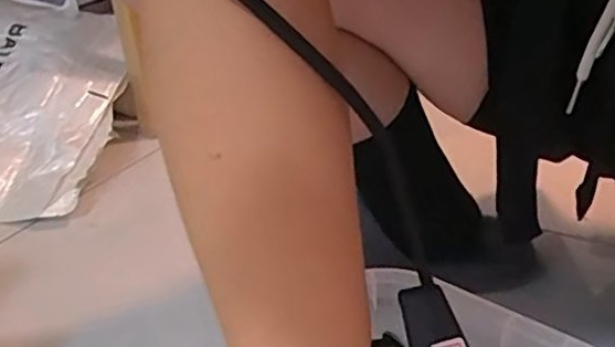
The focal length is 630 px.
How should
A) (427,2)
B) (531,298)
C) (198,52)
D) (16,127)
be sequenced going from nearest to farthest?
1. (198,52)
2. (427,2)
3. (531,298)
4. (16,127)

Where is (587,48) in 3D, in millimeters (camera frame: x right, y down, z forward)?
(159, -71, 365)

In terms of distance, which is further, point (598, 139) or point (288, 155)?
point (598, 139)

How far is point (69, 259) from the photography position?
2.329ft

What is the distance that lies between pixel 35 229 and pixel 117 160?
0.148m

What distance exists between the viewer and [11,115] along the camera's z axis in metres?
0.845

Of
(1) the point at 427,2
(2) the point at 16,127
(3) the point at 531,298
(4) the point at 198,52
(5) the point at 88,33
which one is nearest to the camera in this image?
(4) the point at 198,52

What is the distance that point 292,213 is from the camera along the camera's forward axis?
202 millimetres

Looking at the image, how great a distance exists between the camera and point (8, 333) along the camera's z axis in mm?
613

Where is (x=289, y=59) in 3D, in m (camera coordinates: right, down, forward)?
(-0.006, -0.035, 0.197)

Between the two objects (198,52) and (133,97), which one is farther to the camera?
(133,97)

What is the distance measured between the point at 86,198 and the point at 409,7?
1.806ft

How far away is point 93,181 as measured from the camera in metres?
0.805

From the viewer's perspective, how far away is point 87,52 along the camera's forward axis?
0.942 metres

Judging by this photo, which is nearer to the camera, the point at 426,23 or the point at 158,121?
the point at 158,121

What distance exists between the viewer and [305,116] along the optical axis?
0.663 feet

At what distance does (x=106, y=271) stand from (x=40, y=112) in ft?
0.935

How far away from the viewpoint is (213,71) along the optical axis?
19.3 cm

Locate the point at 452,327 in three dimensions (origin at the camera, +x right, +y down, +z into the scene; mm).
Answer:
(53, 56, 232)

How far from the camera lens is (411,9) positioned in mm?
368

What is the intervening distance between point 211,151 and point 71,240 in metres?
0.600

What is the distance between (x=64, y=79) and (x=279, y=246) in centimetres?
77.9

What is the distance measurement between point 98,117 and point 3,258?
0.238m
